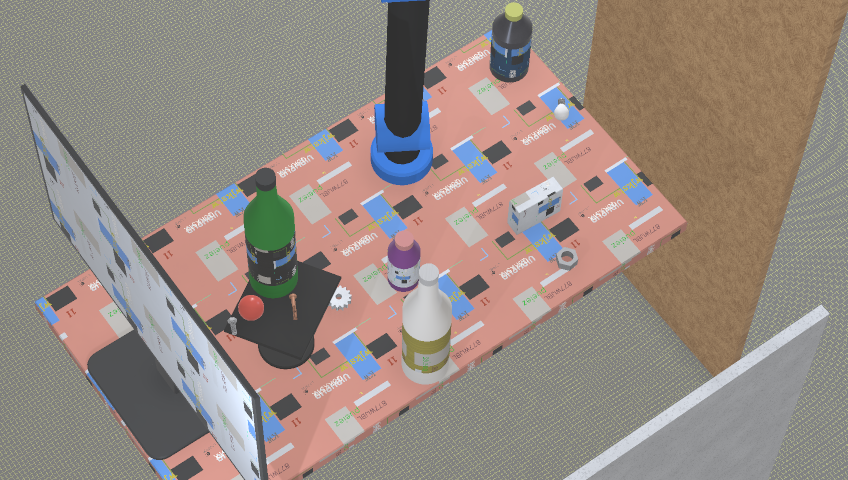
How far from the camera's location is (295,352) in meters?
3.454

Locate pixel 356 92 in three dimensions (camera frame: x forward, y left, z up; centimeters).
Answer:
(492.7, 14.8, 32.3)

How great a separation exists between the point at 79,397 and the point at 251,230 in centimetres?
132.8

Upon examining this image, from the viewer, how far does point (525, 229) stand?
146.80 inches

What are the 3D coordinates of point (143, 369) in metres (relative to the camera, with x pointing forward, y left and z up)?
(3.582, 0.446, -0.206)

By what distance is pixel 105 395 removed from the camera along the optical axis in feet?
11.684

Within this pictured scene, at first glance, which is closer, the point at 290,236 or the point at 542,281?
the point at 290,236

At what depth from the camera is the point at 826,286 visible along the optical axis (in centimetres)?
470.6

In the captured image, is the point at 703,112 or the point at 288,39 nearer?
the point at 703,112

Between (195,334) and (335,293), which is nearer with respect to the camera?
(195,334)

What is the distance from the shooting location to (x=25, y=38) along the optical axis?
4983mm

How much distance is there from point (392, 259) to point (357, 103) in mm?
1361

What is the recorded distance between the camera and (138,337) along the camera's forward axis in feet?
11.844

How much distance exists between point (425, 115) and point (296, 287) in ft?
1.243

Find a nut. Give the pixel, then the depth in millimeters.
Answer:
(567,253), 3702 millimeters

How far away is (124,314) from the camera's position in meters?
3.518

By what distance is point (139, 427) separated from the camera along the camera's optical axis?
3.531 m

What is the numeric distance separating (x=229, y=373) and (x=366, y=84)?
1931mm
